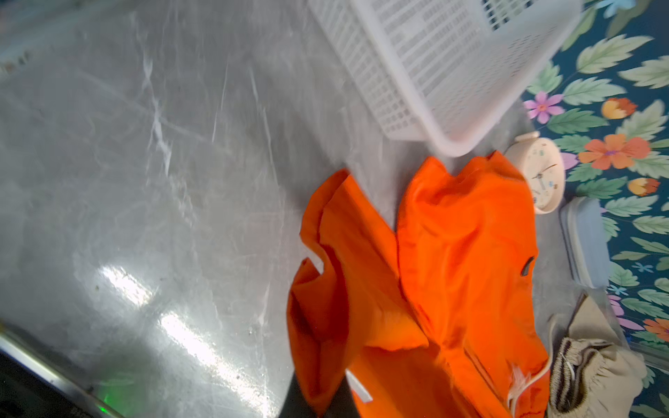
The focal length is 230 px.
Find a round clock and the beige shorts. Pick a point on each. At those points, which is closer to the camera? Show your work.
Round clock: pixel (543, 174), depth ~ 41.2 cm
Beige shorts: pixel (593, 362), depth ~ 45.9 cm
Comparison: 41.2 < 45.9
Closer: round clock
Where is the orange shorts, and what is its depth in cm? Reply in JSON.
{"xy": [326, 362], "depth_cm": 7.4}
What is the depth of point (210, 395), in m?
0.24
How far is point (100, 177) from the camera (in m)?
0.20
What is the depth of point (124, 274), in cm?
21.1
